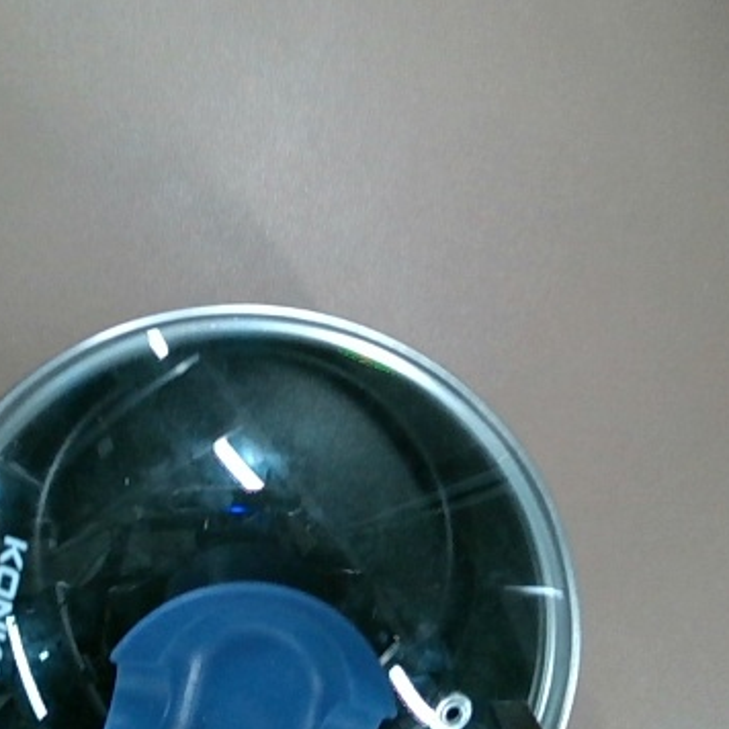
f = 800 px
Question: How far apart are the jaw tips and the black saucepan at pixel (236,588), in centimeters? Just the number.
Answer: 2.6

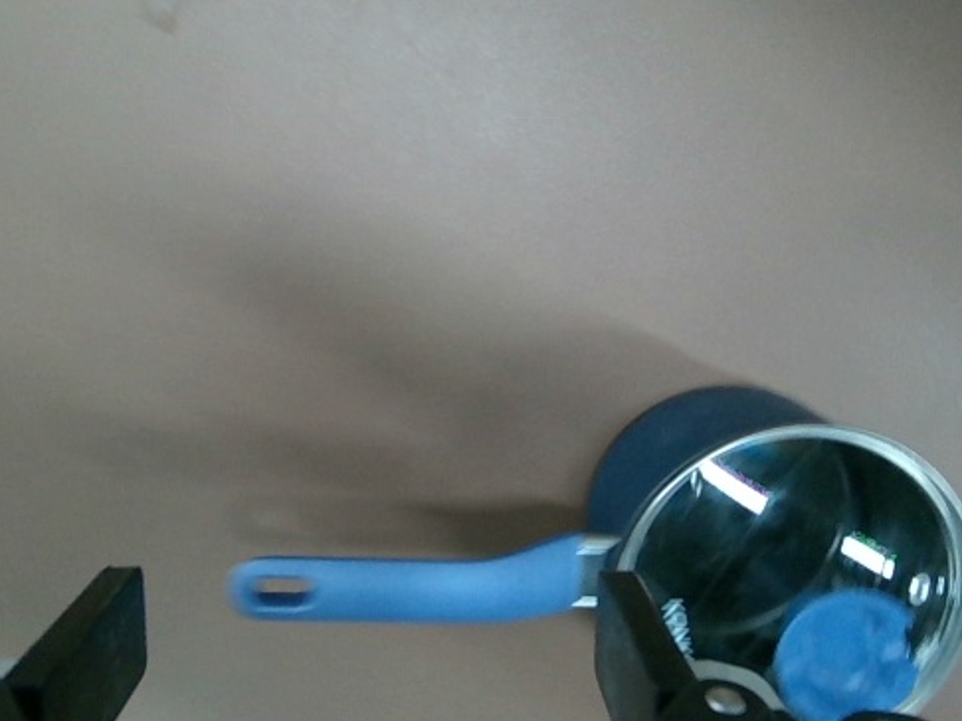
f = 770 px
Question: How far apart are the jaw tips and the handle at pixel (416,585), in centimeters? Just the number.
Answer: 19.2

